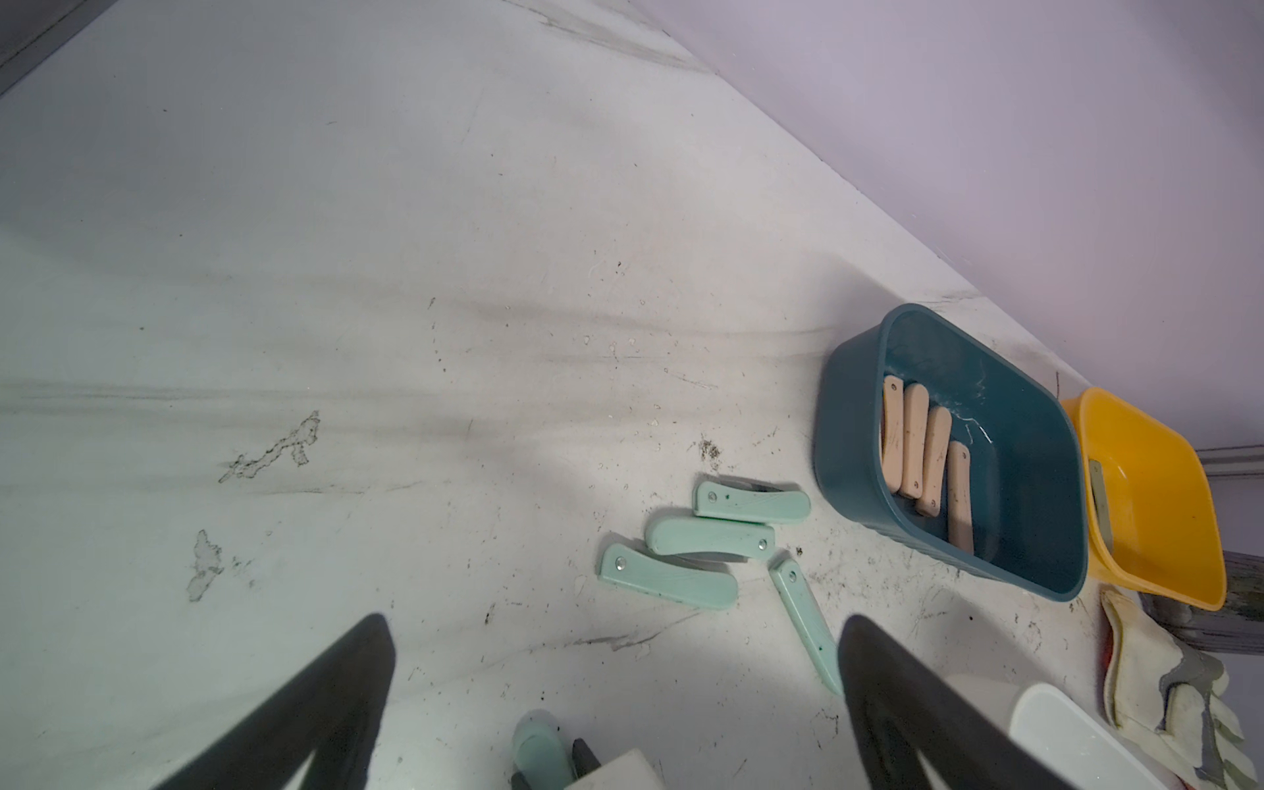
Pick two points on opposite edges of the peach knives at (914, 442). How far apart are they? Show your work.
True size ≈ 9.7 cm
Opposite edges: (912, 497), (917, 383)
Size in the image = √((917 − 912)² + (497 − 383)²) = 114 px
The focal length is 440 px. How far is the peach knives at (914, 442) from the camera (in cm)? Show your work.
Distance from the camera = focal length × true size / size in the image = 440 × 9.7 / 114 = 37.4 cm
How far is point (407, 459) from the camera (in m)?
0.24
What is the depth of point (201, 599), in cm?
19.5
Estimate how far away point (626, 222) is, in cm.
32.8
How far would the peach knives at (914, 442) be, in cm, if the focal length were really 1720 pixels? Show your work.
Distance from the camera = focal length × true size / size in the image = 1720 × 9.7 / 114 = 146.4 cm
